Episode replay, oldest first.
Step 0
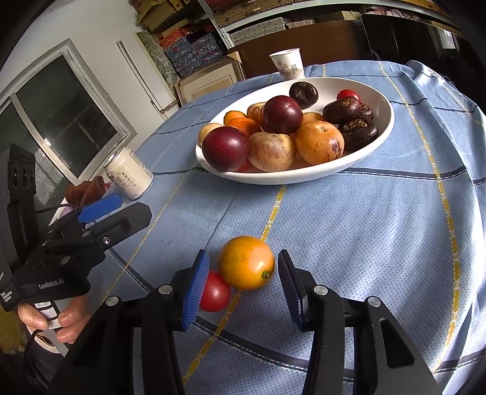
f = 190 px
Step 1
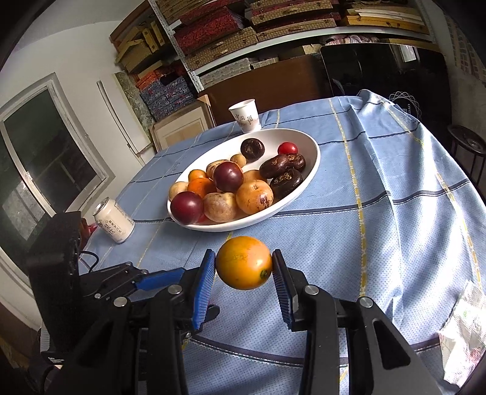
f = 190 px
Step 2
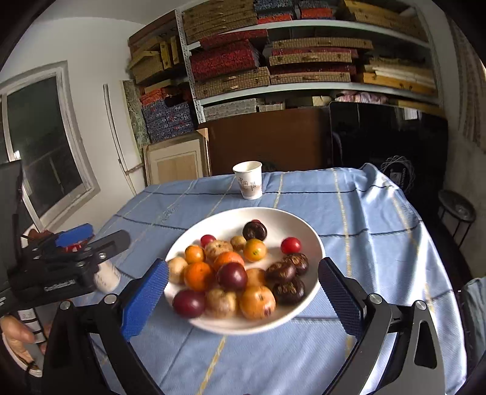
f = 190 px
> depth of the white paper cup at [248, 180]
Approx. 45.1 cm.
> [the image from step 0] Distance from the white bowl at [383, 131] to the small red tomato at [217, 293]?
Approx. 18.2 cm.
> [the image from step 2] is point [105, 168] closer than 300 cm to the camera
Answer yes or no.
Yes.
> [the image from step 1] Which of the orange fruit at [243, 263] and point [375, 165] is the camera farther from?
Point [375, 165].
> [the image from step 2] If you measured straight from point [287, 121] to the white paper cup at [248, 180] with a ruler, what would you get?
Approx. 85.2 cm.
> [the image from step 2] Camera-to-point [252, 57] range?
Approx. 86.2 cm.
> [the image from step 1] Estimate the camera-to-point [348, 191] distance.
Approx. 20.9 cm.
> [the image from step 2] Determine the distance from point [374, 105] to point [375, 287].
Approx. 110.0 cm.
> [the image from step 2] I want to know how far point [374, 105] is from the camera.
Approx. 78.4 cm.
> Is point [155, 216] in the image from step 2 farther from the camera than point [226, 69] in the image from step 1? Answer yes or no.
No.
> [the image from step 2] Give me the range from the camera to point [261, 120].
Approx. 115.1 cm.
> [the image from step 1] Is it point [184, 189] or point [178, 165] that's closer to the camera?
Point [184, 189].
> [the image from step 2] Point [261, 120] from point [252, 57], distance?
Approx. 44.2 cm.
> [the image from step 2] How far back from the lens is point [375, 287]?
Approx. 19.3 cm.
